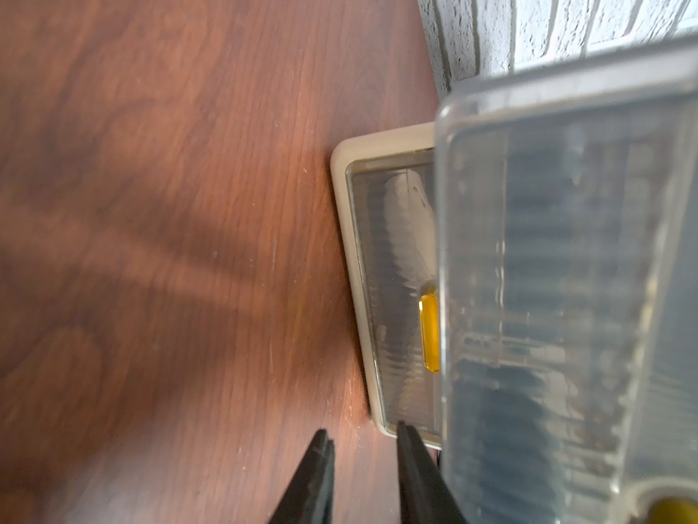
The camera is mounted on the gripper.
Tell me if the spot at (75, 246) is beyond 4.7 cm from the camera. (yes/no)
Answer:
Yes
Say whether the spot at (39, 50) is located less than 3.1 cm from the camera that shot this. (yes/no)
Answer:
No
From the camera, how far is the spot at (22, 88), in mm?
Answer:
69 mm
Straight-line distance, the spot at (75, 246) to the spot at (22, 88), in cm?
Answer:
3.2 cm
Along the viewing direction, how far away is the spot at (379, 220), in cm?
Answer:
16.3 cm
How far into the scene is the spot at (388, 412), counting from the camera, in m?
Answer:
0.217 m
